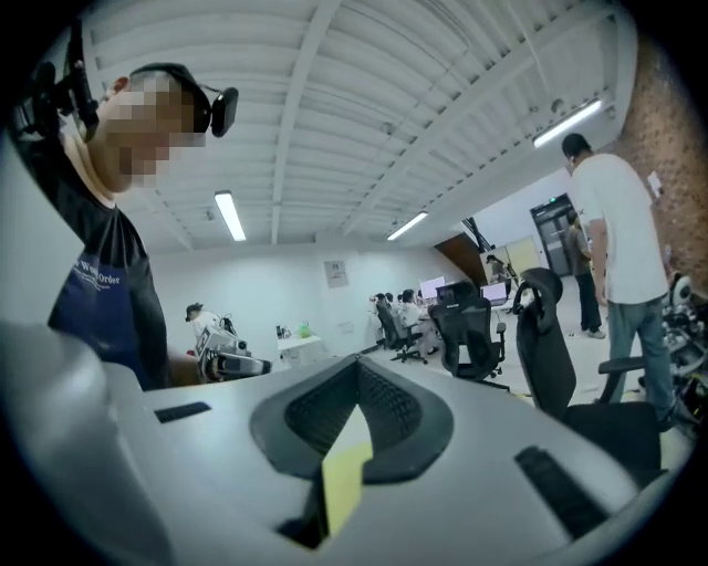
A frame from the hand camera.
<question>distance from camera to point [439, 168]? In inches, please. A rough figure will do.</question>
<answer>Looks like 87 inches.</answer>
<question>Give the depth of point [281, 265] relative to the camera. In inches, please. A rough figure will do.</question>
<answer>129 inches.</answer>
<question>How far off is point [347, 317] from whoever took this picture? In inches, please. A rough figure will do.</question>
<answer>Estimated at 140 inches.</answer>
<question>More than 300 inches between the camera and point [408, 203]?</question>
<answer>no</answer>
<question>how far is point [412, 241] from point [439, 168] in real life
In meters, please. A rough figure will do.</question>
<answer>It comes to 2.43 meters.</answer>
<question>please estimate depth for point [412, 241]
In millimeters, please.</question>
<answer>Maybe 4534 millimeters.</answer>
